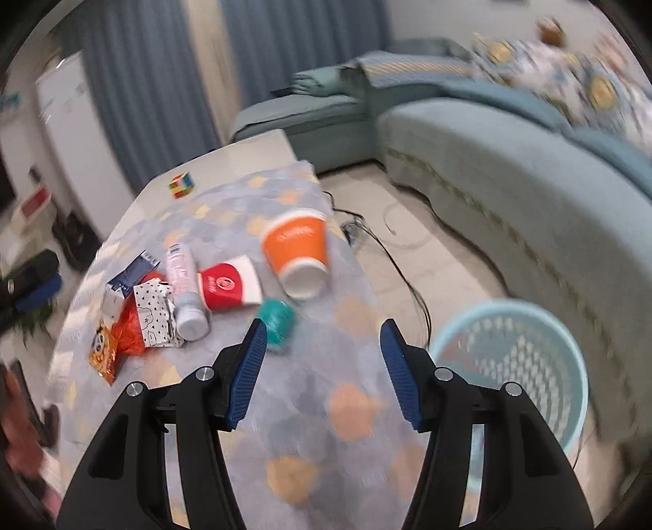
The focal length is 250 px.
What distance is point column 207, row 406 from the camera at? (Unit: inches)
2.4 inches
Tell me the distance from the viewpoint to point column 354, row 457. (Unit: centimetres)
16.0 centimetres
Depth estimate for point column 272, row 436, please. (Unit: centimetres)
18.3 centimetres
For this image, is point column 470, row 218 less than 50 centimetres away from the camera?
nope
